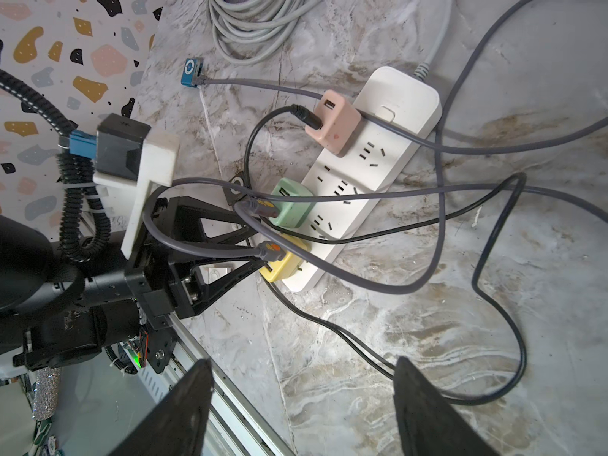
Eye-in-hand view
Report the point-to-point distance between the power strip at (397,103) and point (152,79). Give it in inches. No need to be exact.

19

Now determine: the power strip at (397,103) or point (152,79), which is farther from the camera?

point (152,79)

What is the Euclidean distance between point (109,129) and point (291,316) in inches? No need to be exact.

10

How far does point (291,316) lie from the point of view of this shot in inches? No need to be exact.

12

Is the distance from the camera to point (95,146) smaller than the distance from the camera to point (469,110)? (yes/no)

yes

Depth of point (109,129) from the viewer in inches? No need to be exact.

6

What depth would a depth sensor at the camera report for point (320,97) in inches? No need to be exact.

12

